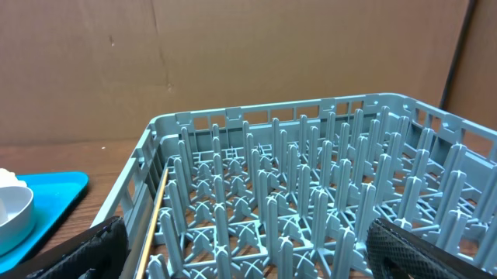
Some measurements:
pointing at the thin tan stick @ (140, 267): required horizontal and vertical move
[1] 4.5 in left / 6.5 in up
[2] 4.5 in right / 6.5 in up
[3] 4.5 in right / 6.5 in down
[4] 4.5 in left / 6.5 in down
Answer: [4]
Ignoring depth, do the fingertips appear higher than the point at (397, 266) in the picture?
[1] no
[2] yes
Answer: [2]
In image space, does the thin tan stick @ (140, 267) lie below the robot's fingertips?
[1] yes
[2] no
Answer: [1]
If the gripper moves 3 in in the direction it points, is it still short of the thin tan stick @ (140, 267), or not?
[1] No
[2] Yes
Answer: [2]
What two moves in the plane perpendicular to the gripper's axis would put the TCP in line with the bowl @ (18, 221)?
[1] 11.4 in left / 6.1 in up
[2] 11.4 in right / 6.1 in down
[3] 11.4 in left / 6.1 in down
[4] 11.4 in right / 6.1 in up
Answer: [3]
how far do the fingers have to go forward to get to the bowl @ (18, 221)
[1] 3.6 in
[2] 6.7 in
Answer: [2]
